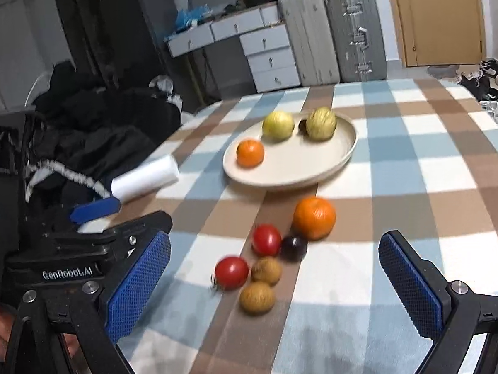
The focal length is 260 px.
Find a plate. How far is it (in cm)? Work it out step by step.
Pixel: (296, 163)
Edges: (223, 167), (356, 137)
Size in the image = sqrt((356 - 223)^2 + (167 - 137)^2) = 136 px
Actual size: about 19.3 cm
Depth = focal length * actual size / size in the image = 260 * 19.3 / 136 = 36.9 cm
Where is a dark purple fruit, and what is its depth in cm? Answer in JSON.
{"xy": [293, 245], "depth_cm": 21.8}
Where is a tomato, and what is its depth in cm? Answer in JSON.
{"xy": [266, 239], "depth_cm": 22.9}
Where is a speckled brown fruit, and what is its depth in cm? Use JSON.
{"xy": [257, 297], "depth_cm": 17.8}
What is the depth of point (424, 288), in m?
0.066
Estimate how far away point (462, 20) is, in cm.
155.7
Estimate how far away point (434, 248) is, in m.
0.188
